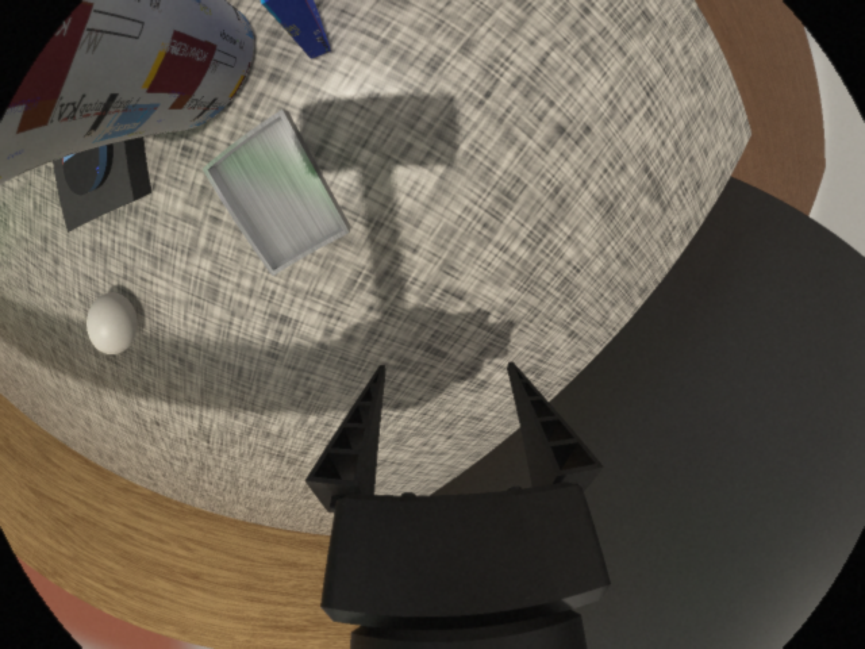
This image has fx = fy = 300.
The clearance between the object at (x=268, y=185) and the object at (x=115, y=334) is 102 mm.
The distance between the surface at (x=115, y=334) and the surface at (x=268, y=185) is 133 mm.
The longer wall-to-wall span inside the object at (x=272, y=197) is 62 mm.
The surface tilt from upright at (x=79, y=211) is 90°.
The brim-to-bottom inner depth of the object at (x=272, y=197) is 8 mm.
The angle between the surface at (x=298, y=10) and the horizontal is 90°.
